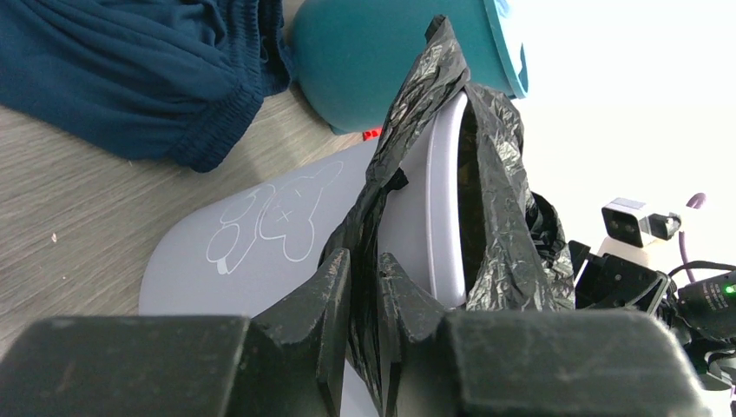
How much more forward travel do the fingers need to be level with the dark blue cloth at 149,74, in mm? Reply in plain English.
The dark blue cloth is 179 mm ahead.
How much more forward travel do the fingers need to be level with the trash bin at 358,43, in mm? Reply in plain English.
The trash bin at 358,43 is 342 mm ahead.
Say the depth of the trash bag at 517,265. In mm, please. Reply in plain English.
That's 153 mm.
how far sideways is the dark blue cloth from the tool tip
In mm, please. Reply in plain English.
About 164 mm to the left.
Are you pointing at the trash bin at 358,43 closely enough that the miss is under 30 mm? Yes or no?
No.
